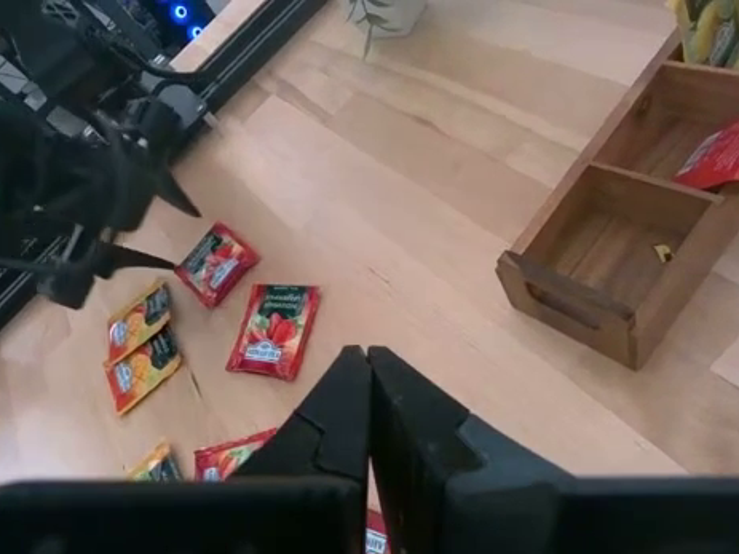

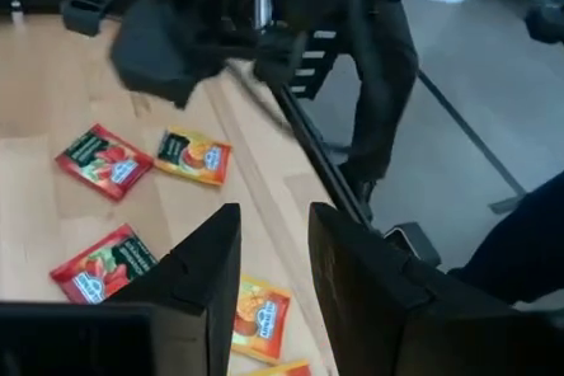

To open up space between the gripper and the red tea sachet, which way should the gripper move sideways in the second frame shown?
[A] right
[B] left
A
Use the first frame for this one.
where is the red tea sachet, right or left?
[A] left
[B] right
A
